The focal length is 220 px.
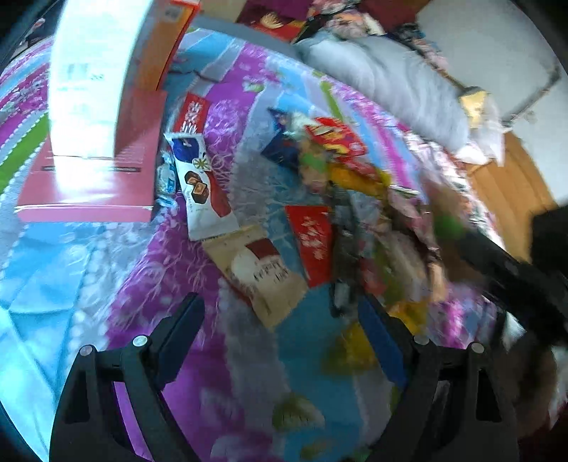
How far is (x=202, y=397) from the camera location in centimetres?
9.8

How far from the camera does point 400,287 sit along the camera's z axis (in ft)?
0.800

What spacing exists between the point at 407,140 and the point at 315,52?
1.591 ft

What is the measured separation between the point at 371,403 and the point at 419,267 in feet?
0.644

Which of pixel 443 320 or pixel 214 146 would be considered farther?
pixel 443 320

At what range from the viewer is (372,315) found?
8.7 centimetres

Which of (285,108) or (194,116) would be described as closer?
(194,116)

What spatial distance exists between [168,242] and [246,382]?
107 millimetres

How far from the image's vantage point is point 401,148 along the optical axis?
599 mm

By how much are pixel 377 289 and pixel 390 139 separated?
56.8 centimetres

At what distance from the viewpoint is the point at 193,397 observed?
0.312 feet

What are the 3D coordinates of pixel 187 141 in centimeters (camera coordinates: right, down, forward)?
(-8.3, -8.2, 16.4)

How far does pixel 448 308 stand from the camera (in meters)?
0.291

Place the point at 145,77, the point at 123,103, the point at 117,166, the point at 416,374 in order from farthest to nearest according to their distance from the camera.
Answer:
the point at 145,77 → the point at 117,166 → the point at 123,103 → the point at 416,374

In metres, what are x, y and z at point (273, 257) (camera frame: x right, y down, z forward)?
(-0.008, 0.016, 0.176)

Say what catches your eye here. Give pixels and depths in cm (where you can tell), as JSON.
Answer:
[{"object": "flat red box", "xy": [89, 181]}, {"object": "red label", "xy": [263, 248], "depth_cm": 17.6}, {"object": "grey pillow", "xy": [383, 85], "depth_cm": 63.3}, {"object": "red foil packet", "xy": [312, 242], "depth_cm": 20.3}]

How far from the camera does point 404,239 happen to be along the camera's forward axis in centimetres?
27.4

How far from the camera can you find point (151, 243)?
0.409 feet
